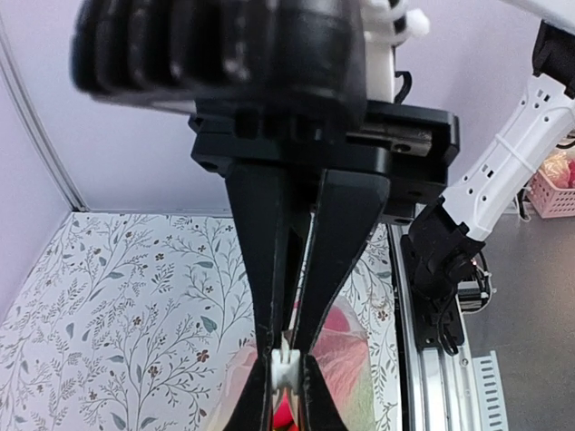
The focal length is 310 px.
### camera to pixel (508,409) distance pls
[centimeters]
27.0

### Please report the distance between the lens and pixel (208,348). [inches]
15.1

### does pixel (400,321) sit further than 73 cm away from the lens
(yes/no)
no

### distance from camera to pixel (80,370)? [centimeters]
35.3

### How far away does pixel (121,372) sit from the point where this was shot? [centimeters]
35.6

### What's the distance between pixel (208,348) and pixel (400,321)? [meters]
0.269

